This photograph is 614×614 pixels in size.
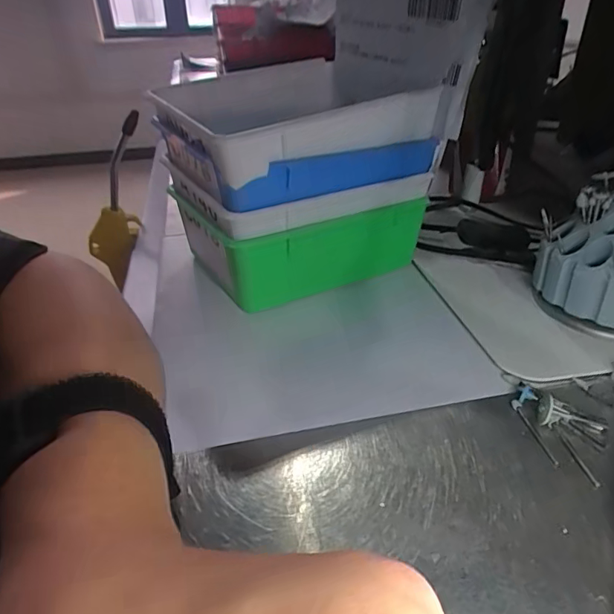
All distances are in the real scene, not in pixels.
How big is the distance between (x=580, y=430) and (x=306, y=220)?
0.668 feet

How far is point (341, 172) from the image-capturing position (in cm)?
30.9

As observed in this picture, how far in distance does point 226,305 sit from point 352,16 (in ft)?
0.815

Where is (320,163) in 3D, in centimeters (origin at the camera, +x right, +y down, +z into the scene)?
(0.9, -9.0, 29.6)

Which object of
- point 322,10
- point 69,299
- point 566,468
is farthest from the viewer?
point 322,10

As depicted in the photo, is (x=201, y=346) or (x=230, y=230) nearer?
(x=230, y=230)

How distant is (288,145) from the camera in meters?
0.277

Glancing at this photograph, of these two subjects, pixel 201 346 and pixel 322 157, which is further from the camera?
pixel 201 346

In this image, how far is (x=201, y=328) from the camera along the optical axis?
1.394 feet

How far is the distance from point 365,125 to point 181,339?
25.0 cm

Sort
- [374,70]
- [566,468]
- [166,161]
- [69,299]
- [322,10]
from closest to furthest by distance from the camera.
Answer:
[69,299], [566,468], [166,161], [374,70], [322,10]

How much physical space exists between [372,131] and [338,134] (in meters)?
0.026

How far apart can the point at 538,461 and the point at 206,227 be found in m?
0.255

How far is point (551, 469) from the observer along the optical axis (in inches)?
10.37

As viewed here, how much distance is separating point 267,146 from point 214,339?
0.677 ft

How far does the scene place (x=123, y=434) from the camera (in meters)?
0.163

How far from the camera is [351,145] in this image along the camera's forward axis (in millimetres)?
301

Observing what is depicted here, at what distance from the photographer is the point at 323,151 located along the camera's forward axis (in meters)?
0.293

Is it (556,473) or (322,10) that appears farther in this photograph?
(322,10)

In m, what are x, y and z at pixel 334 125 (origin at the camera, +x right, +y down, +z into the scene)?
(0.016, -0.110, 0.286)

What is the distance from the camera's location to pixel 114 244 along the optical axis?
544 millimetres

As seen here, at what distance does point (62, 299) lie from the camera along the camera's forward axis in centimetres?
23.6

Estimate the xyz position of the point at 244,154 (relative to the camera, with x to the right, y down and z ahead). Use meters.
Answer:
(-0.038, -0.092, 0.284)
